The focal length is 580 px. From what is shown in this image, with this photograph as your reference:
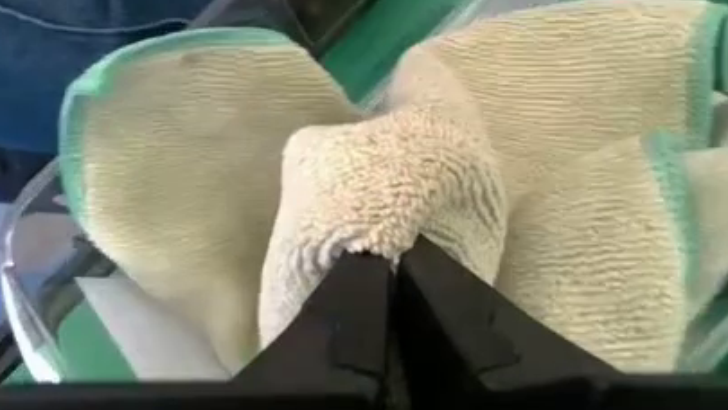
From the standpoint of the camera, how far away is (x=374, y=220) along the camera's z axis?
0.329 ft

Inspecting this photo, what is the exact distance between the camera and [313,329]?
0.069 metres

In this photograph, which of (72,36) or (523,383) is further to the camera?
(72,36)

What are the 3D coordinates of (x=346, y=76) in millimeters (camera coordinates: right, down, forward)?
(-9, -61, 274)

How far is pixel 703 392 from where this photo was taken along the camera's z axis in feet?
0.122

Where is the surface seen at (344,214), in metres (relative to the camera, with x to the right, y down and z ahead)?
(-0.004, 0.002, 0.101)

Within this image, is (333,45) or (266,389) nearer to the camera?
(266,389)

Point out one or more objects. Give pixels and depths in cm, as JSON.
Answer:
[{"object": "olive towel", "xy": [383, 213], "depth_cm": 10.1}]

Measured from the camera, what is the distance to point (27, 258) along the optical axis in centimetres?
17.4

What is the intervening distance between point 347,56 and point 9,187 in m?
0.414

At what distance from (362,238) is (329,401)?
0.205ft

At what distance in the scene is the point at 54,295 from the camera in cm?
17.7

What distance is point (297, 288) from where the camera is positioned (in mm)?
100

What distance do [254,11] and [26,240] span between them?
0.357 ft

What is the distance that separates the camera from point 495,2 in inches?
10.44

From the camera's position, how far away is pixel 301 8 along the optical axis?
0.230 metres

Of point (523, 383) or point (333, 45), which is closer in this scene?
point (523, 383)
